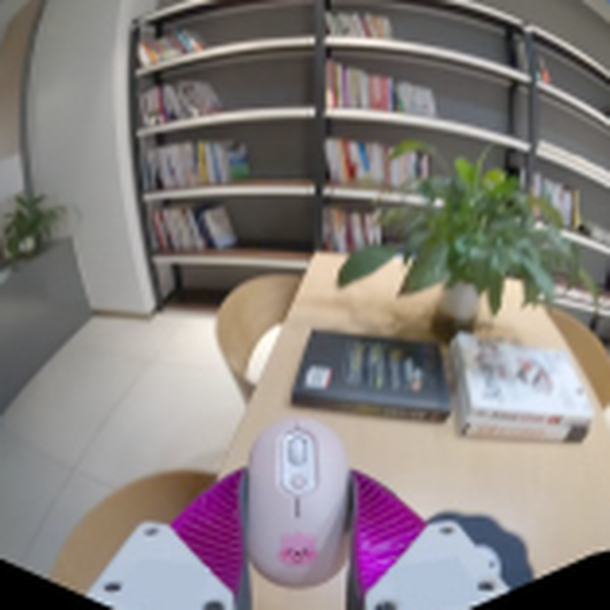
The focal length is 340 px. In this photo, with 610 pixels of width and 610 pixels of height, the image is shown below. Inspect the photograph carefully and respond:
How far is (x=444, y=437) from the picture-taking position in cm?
45.4

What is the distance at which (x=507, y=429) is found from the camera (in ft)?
1.432

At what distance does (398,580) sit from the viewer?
0.066 meters

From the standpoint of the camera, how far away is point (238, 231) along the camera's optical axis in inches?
88.87

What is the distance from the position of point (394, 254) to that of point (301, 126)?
161.0 centimetres

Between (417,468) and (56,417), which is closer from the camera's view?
(417,468)

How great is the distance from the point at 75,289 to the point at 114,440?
4.448 feet

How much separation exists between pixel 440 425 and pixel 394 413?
0.263 ft

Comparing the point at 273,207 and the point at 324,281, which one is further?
the point at 273,207

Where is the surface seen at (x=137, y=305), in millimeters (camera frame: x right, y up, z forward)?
(-1182, 25, 2218)

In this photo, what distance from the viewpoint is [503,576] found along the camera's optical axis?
244 millimetres

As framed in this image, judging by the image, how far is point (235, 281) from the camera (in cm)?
251.6

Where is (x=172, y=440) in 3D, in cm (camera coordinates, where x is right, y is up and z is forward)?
(-59.2, -59.7, 135.2)

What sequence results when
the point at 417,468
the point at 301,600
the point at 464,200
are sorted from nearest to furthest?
1. the point at 301,600
2. the point at 417,468
3. the point at 464,200

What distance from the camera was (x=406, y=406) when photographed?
0.477 m

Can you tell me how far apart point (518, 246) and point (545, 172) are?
5.846ft

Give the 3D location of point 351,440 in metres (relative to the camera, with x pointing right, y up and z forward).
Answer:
(0.068, -0.191, 0.454)

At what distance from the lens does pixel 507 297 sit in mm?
872

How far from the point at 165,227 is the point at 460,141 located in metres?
1.941

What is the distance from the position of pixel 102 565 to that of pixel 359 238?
6.156ft

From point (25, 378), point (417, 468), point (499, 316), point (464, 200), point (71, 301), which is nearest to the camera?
point (417, 468)

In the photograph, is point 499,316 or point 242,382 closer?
point 242,382

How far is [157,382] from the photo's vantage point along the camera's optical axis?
1.692 metres
